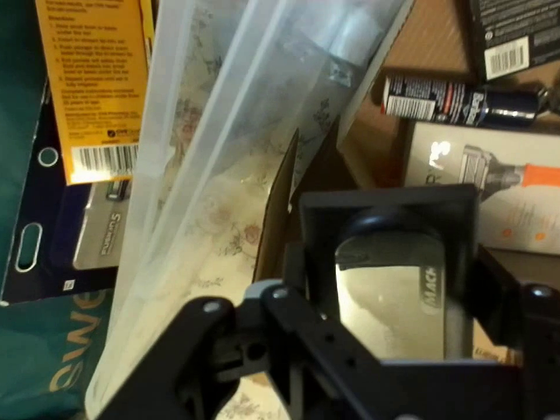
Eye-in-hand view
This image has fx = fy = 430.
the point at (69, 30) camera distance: 23 cm
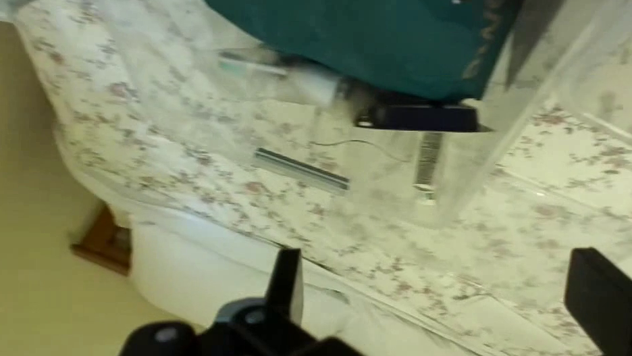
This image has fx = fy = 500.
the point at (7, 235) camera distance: 148 cm
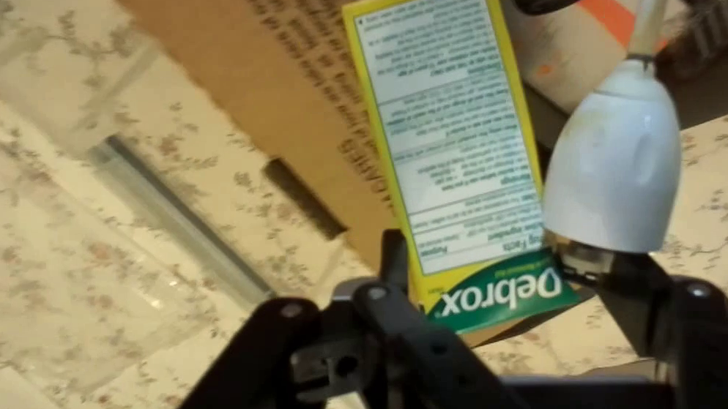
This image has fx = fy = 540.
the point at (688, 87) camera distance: 37 cm
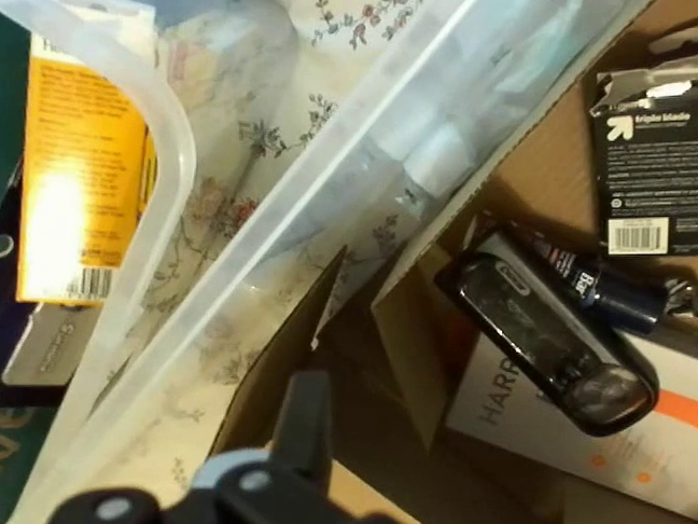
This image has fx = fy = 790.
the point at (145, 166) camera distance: 38 cm
